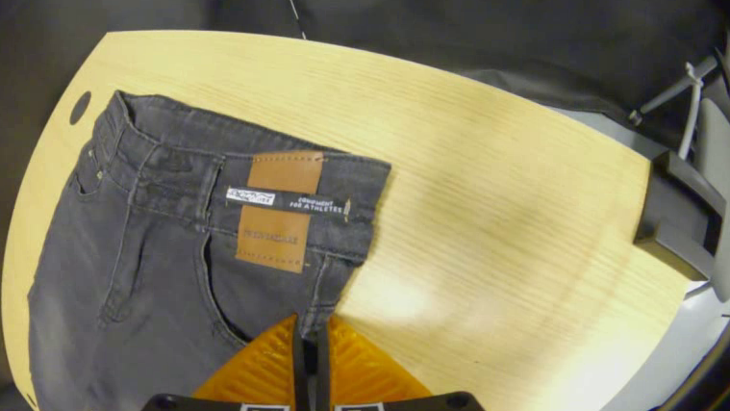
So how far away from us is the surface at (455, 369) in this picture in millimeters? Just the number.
130

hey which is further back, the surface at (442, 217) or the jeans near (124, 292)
jeans near (124, 292)

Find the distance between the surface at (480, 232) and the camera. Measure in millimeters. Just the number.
144

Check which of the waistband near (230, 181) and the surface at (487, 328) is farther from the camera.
waistband near (230, 181)

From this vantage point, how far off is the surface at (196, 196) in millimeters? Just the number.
175

